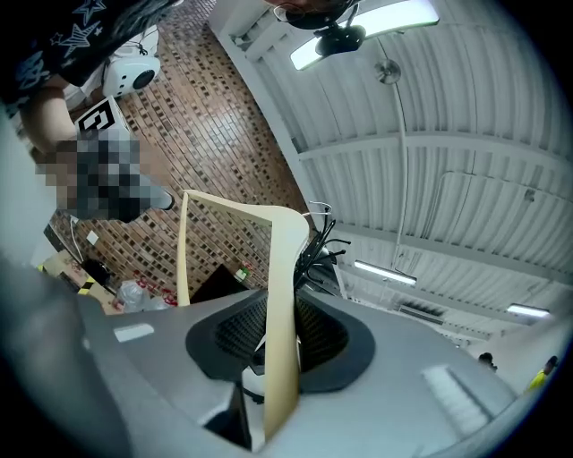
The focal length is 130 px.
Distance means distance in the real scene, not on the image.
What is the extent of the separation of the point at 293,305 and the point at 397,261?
2916 millimetres

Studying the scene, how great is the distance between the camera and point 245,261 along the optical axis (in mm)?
1474

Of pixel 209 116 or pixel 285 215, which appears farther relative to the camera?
pixel 209 116

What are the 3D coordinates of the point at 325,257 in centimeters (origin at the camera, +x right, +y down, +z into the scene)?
(19.8, 15.4, 62.7)

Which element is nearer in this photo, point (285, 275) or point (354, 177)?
point (285, 275)

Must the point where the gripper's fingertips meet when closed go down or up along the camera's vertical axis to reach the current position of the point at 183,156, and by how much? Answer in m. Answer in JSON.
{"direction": "up", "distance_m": 0.621}

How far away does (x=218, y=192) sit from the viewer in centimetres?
115.2

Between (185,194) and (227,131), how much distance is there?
1231mm

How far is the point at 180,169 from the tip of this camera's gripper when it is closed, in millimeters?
1259

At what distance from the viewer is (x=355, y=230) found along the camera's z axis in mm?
2163

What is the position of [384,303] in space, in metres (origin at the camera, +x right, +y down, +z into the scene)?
(3.063, 2.404, 3.234)

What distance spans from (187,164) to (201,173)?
14.7cm

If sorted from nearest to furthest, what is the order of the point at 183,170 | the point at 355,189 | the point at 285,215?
the point at 285,215 → the point at 183,170 → the point at 355,189

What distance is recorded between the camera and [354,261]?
9.859 ft

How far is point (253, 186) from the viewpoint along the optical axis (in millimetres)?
1383

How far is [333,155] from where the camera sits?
5.203 ft

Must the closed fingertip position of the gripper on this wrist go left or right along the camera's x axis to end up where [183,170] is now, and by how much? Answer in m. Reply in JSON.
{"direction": "left", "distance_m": 0.823}

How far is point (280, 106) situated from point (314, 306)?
2.16m

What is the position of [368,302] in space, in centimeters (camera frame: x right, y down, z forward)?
(277.0, 256.2, 367.9)

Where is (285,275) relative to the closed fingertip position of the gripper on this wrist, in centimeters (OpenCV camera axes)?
(0.8, -0.8, 0.9)

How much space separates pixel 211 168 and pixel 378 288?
419.9cm

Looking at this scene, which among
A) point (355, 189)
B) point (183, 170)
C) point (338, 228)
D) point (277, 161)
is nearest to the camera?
point (183, 170)

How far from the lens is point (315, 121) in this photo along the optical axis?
1.38m

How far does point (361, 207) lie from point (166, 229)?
7.762ft

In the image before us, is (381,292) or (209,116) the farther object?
(381,292)

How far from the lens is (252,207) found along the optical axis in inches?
7.09

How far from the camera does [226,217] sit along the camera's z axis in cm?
125.8
